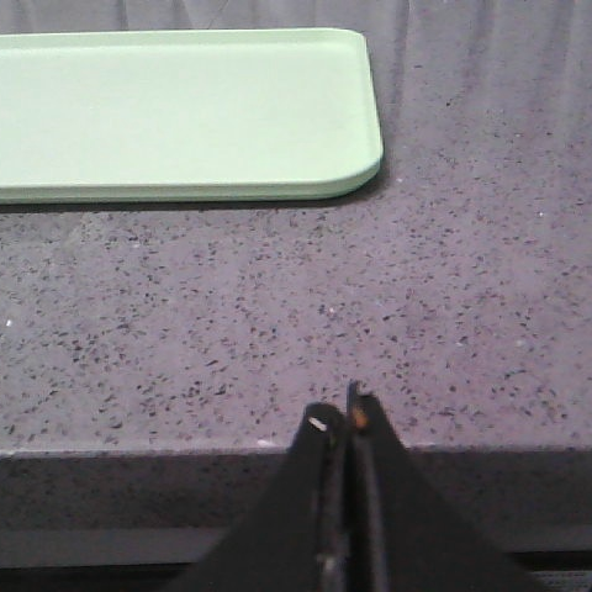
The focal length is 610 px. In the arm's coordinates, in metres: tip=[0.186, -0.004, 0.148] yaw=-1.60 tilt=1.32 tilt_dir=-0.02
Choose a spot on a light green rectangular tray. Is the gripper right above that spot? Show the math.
Light green rectangular tray: at (152, 116)
Spot straight below the gripper: (358, 577)
Error right in the picture ≈ -0.112 m
Error up in the picture ≈ 0.275 m
Picture right, in the arm's axes = (cos(yaw), sin(yaw)) = (cos(-1.60), sin(-1.60)) = (-0.029, -1.000)
Picture up, in the arm's axes = (-sin(yaw), cos(yaw)) = (1.000, -0.029)
Move = error right * picture right + error up * picture up = -0.112 * (-0.029, -1.000) + 0.275 * (1.000, -0.029) = (0.278, 0.104) m
Goal = tip + move = (0.186, -0.004) + (0.278, 0.104) = (0.464, 0.100) m
Length of the move = sqrt(0.278^2 + 0.104^2) = 0.297 m
Lined up (within 0.02 m)? 0.297 >= 0.02, so no
